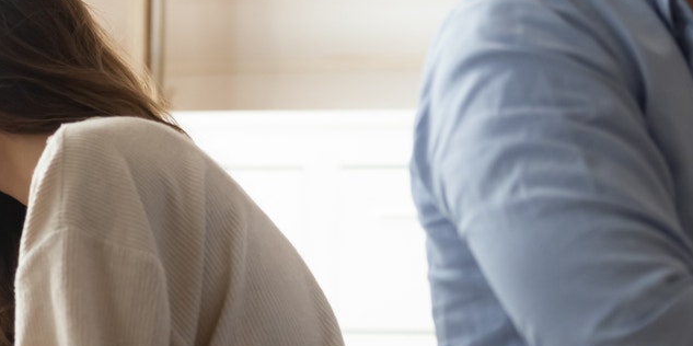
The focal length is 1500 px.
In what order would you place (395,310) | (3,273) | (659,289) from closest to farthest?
(659,289) < (3,273) < (395,310)

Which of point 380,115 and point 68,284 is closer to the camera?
point 68,284

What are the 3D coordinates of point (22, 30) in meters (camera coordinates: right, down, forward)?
(-0.32, -0.14, 1.48)

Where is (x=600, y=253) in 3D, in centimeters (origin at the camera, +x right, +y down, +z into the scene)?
(17, 5, 99)

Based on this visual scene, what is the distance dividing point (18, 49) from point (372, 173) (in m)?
1.28

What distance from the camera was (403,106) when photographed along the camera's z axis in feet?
10.9

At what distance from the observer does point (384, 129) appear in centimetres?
269

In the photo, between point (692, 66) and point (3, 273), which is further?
point (3, 273)

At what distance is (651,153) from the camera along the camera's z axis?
1.06 meters

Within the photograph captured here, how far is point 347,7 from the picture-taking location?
10.9ft

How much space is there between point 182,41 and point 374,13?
0.47m

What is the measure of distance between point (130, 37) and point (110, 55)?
1872 mm

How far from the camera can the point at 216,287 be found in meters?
1.19

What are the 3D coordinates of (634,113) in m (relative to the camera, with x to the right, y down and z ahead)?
(0.21, -0.04, 1.07)

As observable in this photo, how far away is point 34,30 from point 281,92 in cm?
191

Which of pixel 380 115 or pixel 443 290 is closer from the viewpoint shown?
pixel 443 290

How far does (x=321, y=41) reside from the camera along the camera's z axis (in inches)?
132

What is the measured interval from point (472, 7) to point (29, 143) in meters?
0.53

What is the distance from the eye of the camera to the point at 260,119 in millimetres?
2730

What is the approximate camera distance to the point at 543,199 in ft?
3.29

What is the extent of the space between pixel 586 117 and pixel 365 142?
1667mm

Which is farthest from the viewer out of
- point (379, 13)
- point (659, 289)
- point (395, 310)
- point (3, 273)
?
point (379, 13)

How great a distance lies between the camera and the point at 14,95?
146 cm
